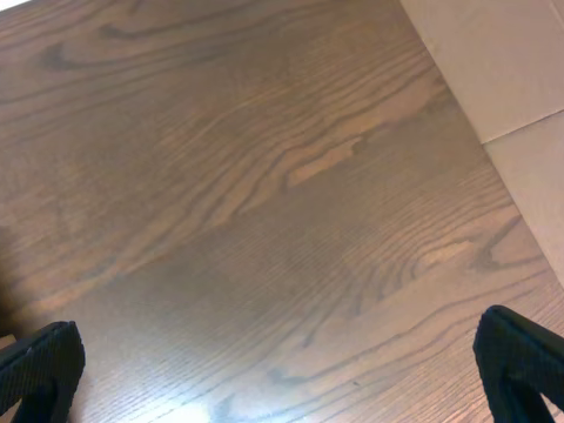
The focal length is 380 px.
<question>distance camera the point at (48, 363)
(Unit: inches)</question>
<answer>The camera is 3.0 inches from the point at (48, 363).</answer>
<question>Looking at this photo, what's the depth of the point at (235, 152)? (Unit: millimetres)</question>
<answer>474 millimetres.</answer>
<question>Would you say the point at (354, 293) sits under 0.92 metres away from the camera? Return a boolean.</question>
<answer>true</answer>
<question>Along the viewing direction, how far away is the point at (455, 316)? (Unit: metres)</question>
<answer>Somewhere near 0.504 metres.</answer>
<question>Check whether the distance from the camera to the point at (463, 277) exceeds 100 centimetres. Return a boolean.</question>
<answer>false</answer>
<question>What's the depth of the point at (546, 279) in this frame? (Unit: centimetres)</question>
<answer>Around 53.7 centimetres.</answer>
